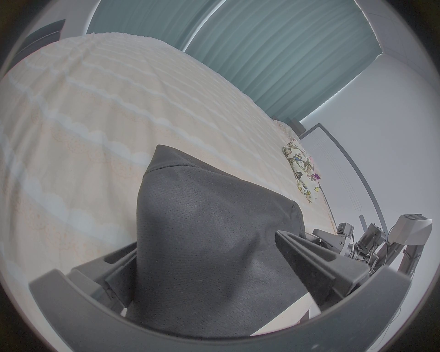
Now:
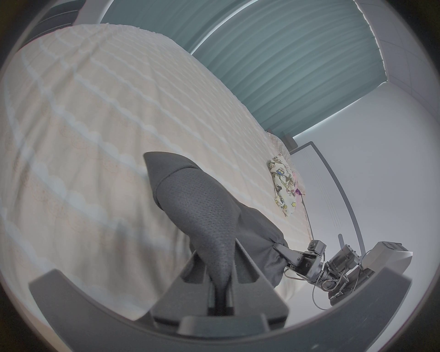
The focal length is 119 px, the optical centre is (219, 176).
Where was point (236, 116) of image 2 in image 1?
[243, 106]
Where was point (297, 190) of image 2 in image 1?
[315, 175]
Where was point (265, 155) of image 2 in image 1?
[279, 143]
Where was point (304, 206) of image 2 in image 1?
[322, 190]
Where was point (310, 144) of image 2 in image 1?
[318, 126]
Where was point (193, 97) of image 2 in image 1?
[199, 89]
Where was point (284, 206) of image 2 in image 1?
[308, 192]
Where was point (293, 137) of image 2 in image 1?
[300, 121]
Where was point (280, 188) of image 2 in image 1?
[300, 174]
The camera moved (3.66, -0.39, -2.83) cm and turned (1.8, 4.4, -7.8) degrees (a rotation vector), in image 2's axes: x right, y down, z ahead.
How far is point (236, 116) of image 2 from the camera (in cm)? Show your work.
Same point in image 1: (243, 106)
Lens distortion: too large to triangulate
Depth ≈ 62.2 cm
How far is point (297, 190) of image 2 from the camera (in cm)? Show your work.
Same point in image 1: (315, 175)
Lens distortion: too large to triangulate
Depth ≈ 70.1 cm
